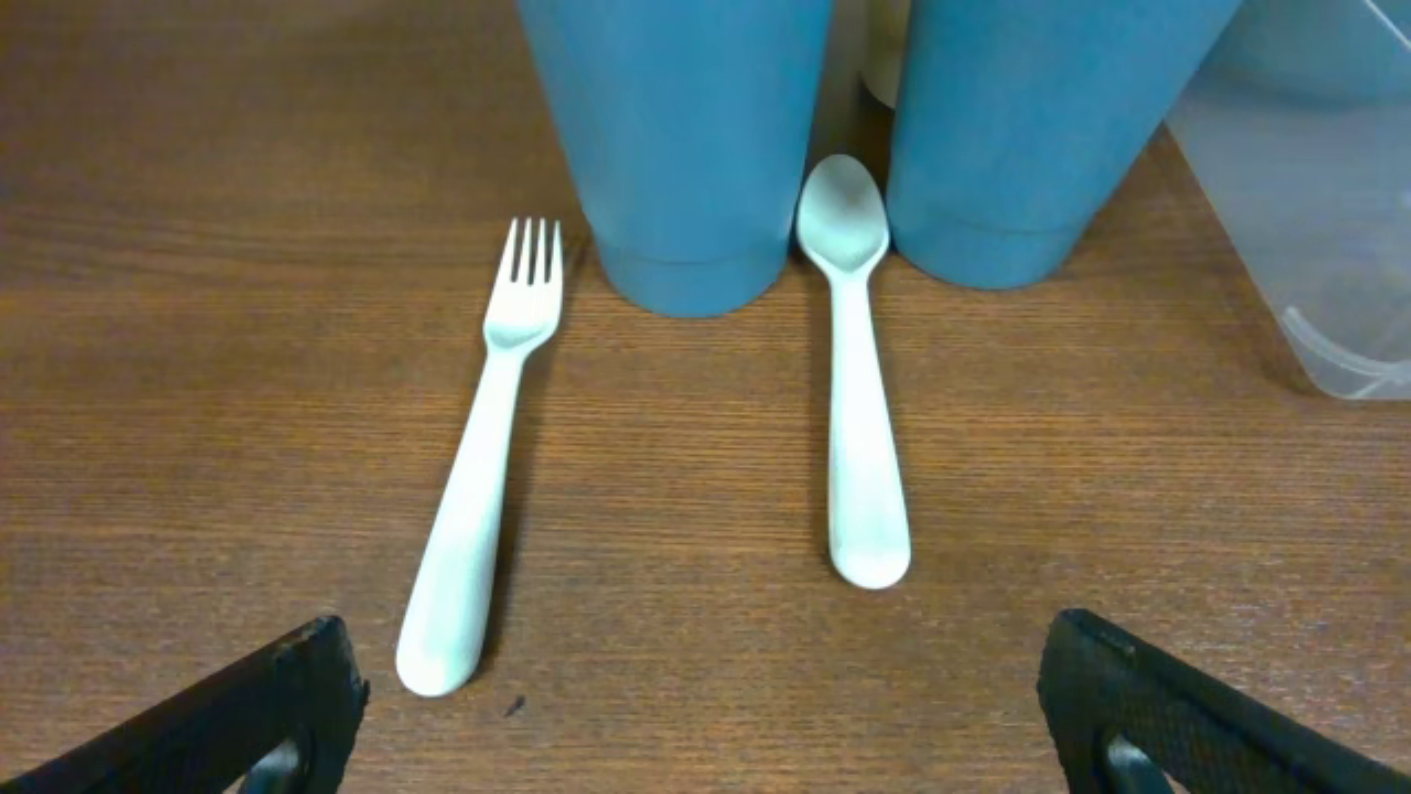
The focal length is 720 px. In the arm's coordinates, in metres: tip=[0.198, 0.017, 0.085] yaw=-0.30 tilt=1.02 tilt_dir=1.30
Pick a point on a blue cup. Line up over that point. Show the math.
Blue cup: at (677, 78)
Where the gripper would land: (718, 744)
Offset right in the picture ≈ -0.006 m
Offset up in the picture ≈ 0.131 m
Picture right, in the arm's axes = (cos(yaw), sin(yaw)) = (cos(-0.30), sin(-0.30)) = (0.955, -0.296)
Picture up, in the arm's axes = (-sin(yaw), cos(yaw)) = (0.296, 0.955)
Move = offset right * picture right + offset up * picture up = -0.006 * (0.955, -0.296) + 0.131 * (0.296, 0.955) = (0.033, 0.127) m
Target = tip + move = (0.198, 0.017) + (0.033, 0.127) = (0.231, 0.144) m
Distance to move = sqrt(0.033^2 + 0.127^2) = 0.131 m
Lined up to begin with (within 0.02 m)? 0.131 >= 0.02, so no
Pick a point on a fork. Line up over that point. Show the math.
Fork: at (448, 609)
Where the gripper would land: (718, 744)
Offset right in the picture ≈ -0.071 m
Offset up in the picture ≈ 0.030 m
Picture right, in the arm's axes = (cos(yaw), sin(yaw)) = (cos(-0.30), sin(-0.30)) = (0.955, -0.296)
Picture up, in the arm's axes = (-sin(yaw), cos(yaw)) = (0.296, 0.955)
Move = offset right * picture right + offset up * picture up = -0.071 * (0.955, -0.296) + 0.030 * (0.296, 0.955) = (-0.059, 0.050) m
Target = tip + move = (0.198, 0.017) + (-0.059, 0.050) = (0.139, 0.067) m
Distance to move = sqrt((-0.059)^2 + 0.050^2) = 0.077 m
Lined up to begin with (within 0.02 m)? 0.077 >= 0.02, so no
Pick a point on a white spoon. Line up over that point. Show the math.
White spoon: at (845, 239)
Where the gripper would land: (718, 744)
Offset right in the picture ≈ 0.046 m
Offset up in the picture ≈ 0.162 m
Picture right, in the arm's axes = (cos(yaw), sin(yaw)) = (cos(-0.30), sin(-0.30)) = (0.955, -0.296)
Picture up, in the arm's axes = (-sin(yaw), cos(yaw)) = (0.296, 0.955)
Move = offset right * picture right + offset up * picture up = 0.046 * (0.955, -0.296) + 0.162 * (0.296, 0.955) = (0.092, 0.141) m
Target = tip + move = (0.198, 0.017) + (0.092, 0.141) = (0.290, 0.158) m
Distance to move = sqrt(0.092^2 + 0.141^2) = 0.168 m
Lined up to begin with (within 0.02 m)? 0.168 >= 0.02, so no
